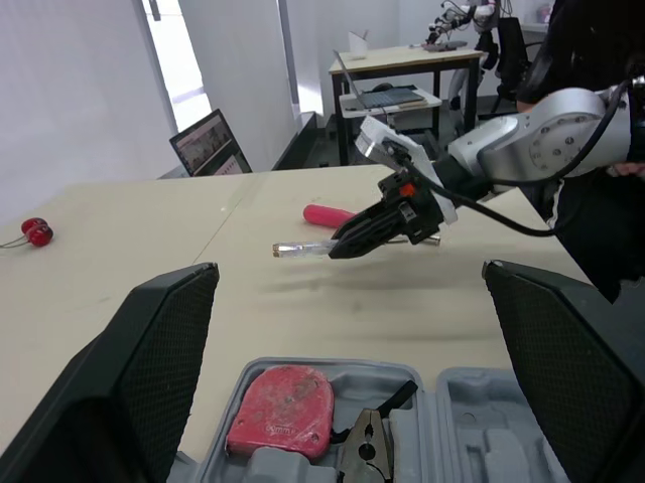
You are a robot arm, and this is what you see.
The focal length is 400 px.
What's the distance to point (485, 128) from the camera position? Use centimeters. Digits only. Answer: 34.7
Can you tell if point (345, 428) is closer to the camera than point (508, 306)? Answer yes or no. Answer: no
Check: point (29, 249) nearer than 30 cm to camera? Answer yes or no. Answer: no
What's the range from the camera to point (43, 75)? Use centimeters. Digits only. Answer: 83.5
